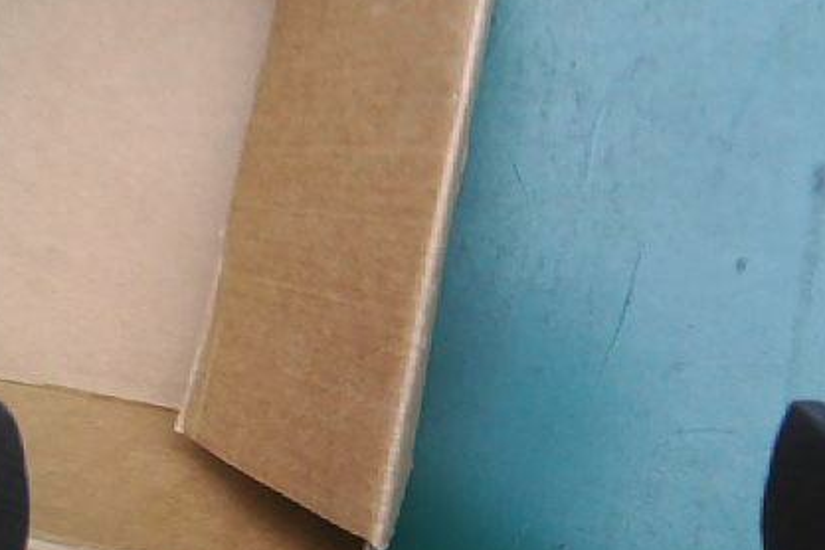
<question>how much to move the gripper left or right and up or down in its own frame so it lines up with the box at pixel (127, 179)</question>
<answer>Left 9.1 cm and down 3.7 cm</answer>
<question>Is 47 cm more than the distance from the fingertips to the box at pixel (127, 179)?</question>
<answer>Yes</answer>
